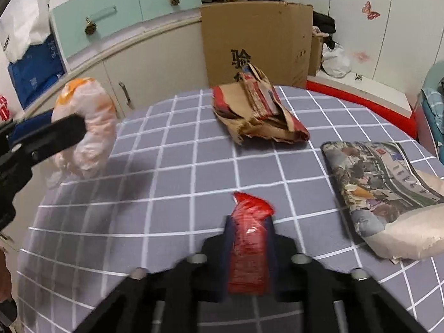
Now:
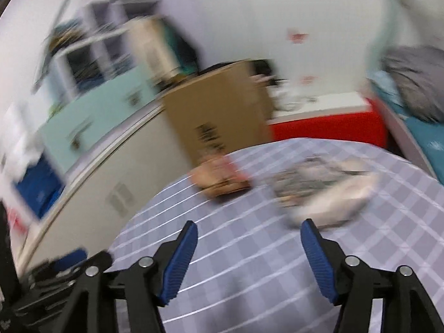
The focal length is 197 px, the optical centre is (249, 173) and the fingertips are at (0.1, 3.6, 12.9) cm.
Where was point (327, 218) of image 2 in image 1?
[404, 252]
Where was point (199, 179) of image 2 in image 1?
[226, 101]
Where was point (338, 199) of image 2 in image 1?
[437, 235]
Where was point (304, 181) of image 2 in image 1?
[380, 173]
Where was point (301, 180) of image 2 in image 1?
[377, 170]
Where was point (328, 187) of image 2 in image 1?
[420, 206]
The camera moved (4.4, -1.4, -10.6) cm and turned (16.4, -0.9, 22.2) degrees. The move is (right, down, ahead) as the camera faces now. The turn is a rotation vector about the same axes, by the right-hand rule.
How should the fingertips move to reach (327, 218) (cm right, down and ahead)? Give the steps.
Match in image 1: (404, 252)
Lens distortion: too large to triangulate
Depth ~ 18.1 cm
Right of the camera ~ 7.7 cm
Down from the camera ~ 4.5 cm
Offset = (right, down, depth) - fingertips = (7.7, 4.5, 18.1) - (0.1, 3.6, 12.9) = (7.6, 0.9, 5.2) cm
Between the fingers? no
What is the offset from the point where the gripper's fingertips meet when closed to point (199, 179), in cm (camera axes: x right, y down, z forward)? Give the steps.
Match in image 1: (226, 101)
Lens distortion: small
With the camera's turn undone = (226, 101) rotated by (-16.4, 0.9, -22.2) degrees = (217, 172)
Disparity in x = 217 - 199 = 18 px
Pixels from centre = 217 - 249 = -32 px
Depth = (focal length * move right - pixels from centre * move ahead) / disparity = (197 * 4.4 - (-32) * (-10.6)) / 18 = (866.8 - 339.2) / 18 = 527.6 / 18 = 29.3 cm
Right of the camera ~ -7.7 cm
Down from the camera ~ 1.0 cm
Offset = (right, down, depth) - fingertips = (-7.7, 1.0, 29.3) - (0.1, 3.6, 12.9) = (-7.8, -2.6, 16.4) cm
Between the fingers? no
